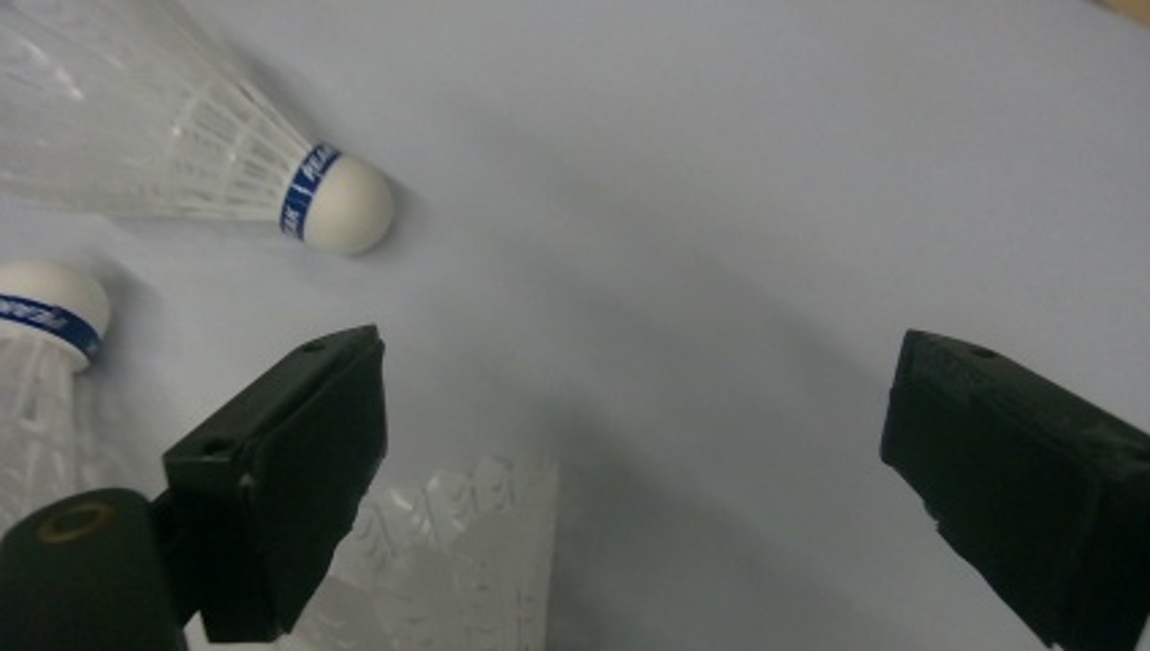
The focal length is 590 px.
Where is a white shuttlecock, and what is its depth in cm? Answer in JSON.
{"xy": [142, 131], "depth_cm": 13.1}
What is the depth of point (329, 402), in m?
0.076
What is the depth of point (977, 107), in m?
0.195
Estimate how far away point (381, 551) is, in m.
0.143
